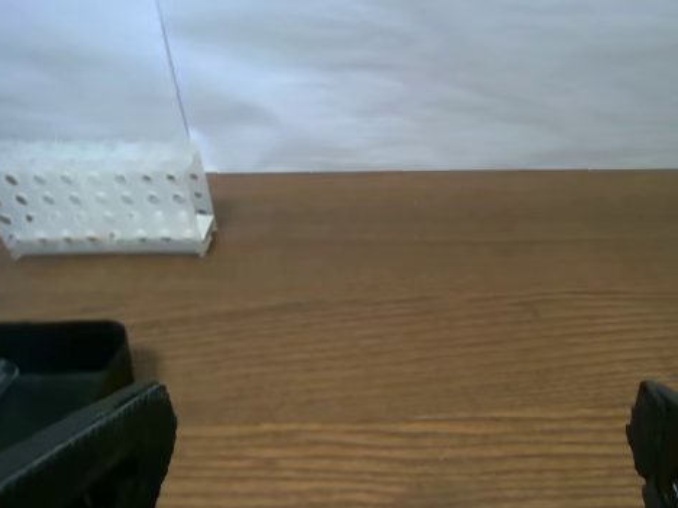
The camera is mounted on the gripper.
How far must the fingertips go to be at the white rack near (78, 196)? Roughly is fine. About 0.43 m.
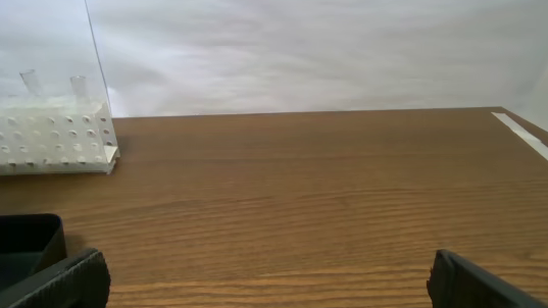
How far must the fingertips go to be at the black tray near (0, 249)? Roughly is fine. About 0.35 m.
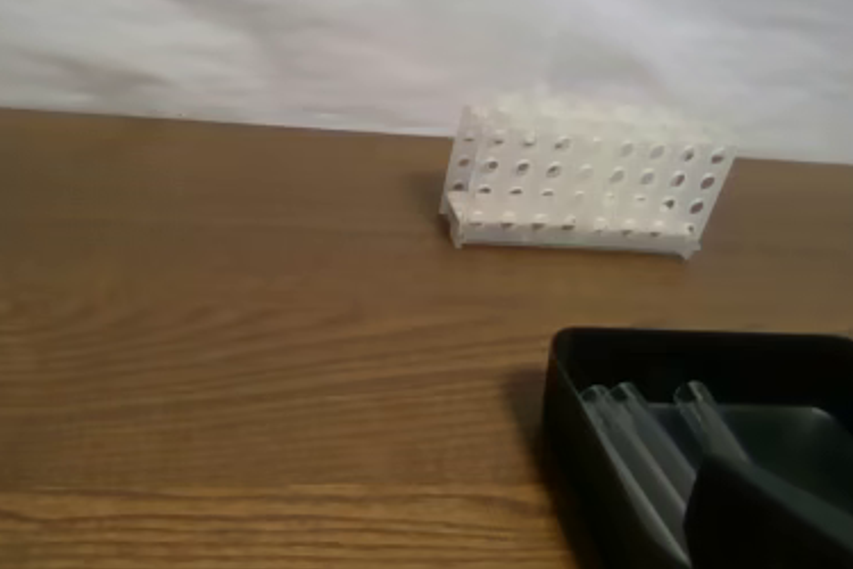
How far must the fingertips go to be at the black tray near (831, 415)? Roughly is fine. About 0.39 m.
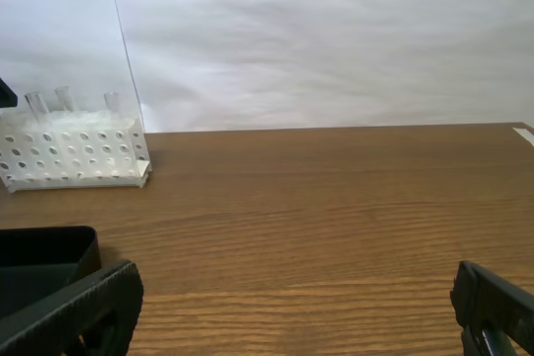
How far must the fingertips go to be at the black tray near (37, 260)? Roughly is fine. About 0.35 m.
